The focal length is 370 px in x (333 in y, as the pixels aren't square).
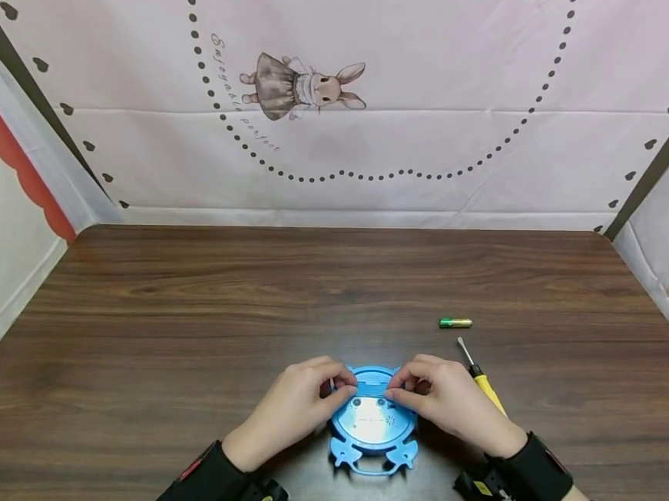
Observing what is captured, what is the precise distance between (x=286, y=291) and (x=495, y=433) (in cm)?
36.6

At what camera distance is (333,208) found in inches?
27.11

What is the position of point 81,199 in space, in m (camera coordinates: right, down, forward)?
(-0.441, -0.100, 0.679)

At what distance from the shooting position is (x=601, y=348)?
0.53 m

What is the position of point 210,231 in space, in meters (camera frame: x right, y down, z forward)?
(-0.239, -0.040, 0.739)

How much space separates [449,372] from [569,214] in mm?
489

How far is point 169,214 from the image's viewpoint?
27.95 inches

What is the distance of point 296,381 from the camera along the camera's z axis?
390 mm

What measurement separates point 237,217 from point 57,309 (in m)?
0.32

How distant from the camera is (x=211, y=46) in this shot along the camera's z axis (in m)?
0.49

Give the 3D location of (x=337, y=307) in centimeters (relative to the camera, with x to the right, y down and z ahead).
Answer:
(0.5, 9.8, 58.1)

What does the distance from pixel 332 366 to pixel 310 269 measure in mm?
252

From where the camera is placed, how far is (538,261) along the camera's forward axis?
2.116 feet

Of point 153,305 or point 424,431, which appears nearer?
point 424,431

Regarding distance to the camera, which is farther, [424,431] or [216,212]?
[216,212]

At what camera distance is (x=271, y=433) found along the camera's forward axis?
36.2cm

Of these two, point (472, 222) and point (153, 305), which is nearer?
point (153, 305)

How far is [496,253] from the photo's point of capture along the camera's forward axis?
660 millimetres

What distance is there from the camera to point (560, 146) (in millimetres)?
595

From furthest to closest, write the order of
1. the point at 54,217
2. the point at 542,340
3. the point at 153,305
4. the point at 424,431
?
the point at 54,217
the point at 153,305
the point at 542,340
the point at 424,431

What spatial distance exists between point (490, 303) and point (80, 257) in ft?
2.31

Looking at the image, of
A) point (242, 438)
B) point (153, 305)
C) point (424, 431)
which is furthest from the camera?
point (153, 305)

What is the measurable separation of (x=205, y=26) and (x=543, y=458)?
64.3 centimetres
